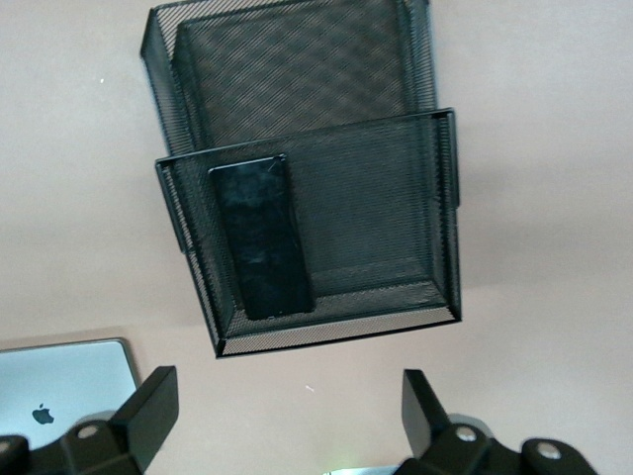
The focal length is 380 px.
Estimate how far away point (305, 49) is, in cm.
42.9
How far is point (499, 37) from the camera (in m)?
0.430
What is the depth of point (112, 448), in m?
0.100
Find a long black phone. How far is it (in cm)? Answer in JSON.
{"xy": [260, 237], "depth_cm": 35.4}
